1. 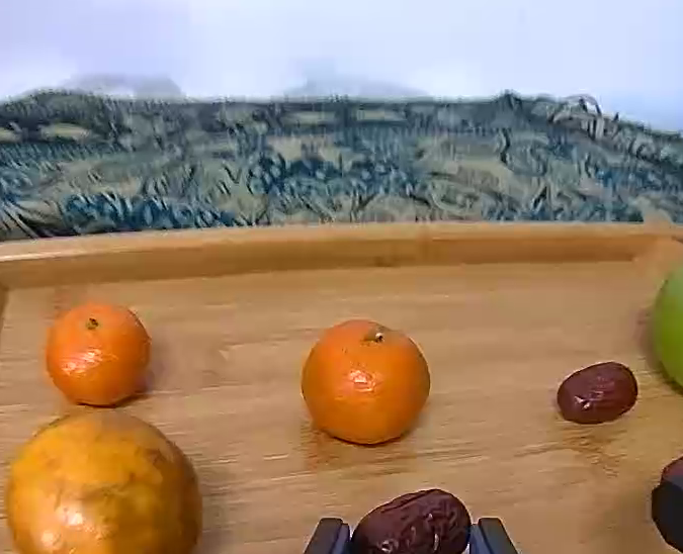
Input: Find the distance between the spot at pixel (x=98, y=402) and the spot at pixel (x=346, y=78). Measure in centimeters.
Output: ~42.8 centimeters
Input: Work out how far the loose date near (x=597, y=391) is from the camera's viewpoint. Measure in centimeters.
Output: ~26.0 centimeters
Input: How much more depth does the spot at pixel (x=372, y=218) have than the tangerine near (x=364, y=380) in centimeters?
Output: ~15.3 centimeters
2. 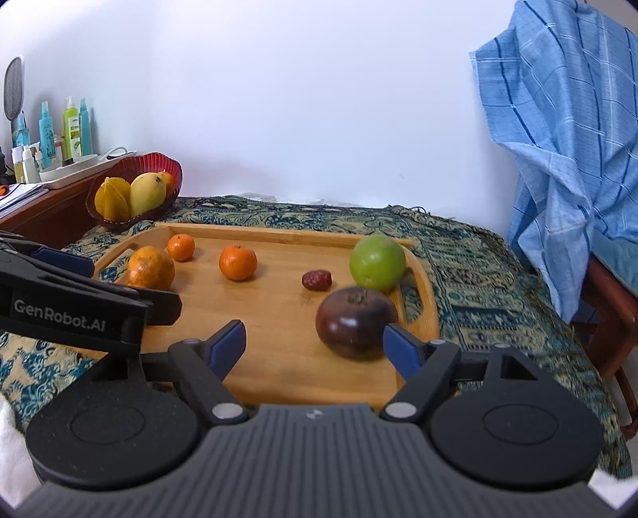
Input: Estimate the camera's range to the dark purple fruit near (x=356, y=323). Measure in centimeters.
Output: ~20.9 centimeters
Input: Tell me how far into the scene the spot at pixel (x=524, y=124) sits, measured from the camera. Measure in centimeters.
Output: ~46.1 centimeters
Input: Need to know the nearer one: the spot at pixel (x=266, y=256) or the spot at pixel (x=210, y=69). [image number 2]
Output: the spot at pixel (x=266, y=256)
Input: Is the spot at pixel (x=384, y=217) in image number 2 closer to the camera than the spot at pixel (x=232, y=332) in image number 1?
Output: no
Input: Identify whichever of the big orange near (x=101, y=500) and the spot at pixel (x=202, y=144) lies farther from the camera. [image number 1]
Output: the spot at pixel (x=202, y=144)
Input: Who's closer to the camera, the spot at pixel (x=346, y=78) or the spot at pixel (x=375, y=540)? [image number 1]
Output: the spot at pixel (x=375, y=540)
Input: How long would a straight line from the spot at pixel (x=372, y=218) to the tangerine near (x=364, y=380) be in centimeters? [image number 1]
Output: ~16.5 centimeters
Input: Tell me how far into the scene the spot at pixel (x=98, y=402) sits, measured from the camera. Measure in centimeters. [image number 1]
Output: ~24.4 centimeters
